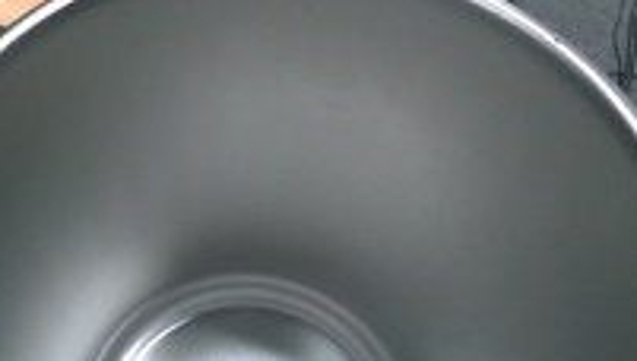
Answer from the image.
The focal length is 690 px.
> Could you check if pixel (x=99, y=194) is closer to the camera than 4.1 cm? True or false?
False.
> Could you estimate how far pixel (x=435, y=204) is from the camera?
Pixel (x=435, y=204) sits 9.8 cm from the camera.
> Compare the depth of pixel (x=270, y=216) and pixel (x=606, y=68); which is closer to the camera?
Weighing pixel (x=270, y=216) against pixel (x=606, y=68) for camera distance, the nearer is pixel (x=270, y=216).
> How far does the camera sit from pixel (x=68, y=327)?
Pixel (x=68, y=327) lies at roughly 9.2 cm from the camera.
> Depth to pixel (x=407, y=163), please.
The distance between the camera and pixel (x=407, y=163) comes out to 9.7 cm.
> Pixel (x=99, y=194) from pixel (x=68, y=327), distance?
From pixel (x=99, y=194) to pixel (x=68, y=327) it is 1.9 cm.
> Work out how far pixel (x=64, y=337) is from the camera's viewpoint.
From where the picture was taken, pixel (x=64, y=337) is about 9.2 cm away.
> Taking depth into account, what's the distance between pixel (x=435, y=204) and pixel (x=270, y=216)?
The vector from pixel (x=435, y=204) to pixel (x=270, y=216) has a length of 2.4 cm.
